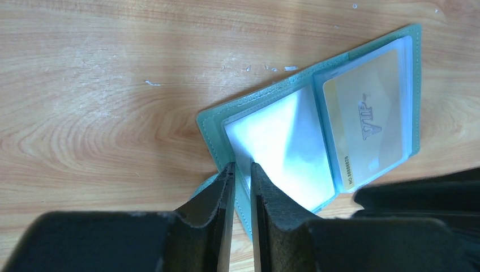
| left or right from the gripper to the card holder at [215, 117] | left |
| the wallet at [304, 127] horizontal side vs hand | right |
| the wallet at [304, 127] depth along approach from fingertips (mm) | 25 |
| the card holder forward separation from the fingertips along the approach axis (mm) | 18 |
